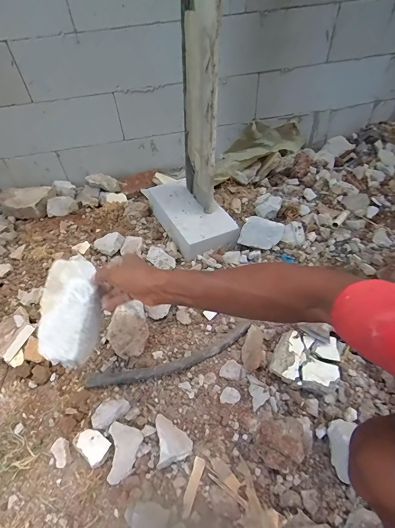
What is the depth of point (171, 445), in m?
0.67
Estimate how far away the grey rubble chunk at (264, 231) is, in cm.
105.4
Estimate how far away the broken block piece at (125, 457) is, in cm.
69.9
